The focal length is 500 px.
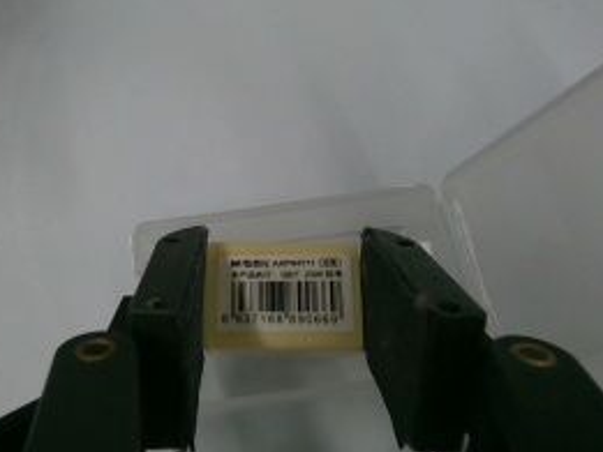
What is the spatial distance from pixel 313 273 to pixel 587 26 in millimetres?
141

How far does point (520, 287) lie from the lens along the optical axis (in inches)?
5.24

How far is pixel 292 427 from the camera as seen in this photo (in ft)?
0.39

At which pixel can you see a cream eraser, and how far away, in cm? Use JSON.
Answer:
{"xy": [283, 294], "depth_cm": 8.8}

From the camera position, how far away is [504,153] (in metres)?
0.15

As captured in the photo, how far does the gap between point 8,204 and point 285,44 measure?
0.10 meters

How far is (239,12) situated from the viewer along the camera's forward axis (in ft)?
0.56

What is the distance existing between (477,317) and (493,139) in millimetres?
100

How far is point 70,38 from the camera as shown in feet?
0.54

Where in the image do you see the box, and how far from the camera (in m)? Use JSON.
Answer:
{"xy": [299, 208], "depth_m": 0.142}

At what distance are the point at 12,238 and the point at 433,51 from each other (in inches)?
5.54

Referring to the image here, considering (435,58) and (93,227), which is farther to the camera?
(435,58)

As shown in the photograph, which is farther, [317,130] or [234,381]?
[317,130]

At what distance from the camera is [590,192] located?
0.12m

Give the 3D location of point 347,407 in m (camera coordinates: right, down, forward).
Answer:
(0.011, 0.043, 0.121)

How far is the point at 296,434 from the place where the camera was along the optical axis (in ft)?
0.39

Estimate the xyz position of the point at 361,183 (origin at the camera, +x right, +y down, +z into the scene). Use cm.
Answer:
(1.6, -1.2, 14.6)

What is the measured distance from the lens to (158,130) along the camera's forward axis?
0.15 meters

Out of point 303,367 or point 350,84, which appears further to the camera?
point 350,84
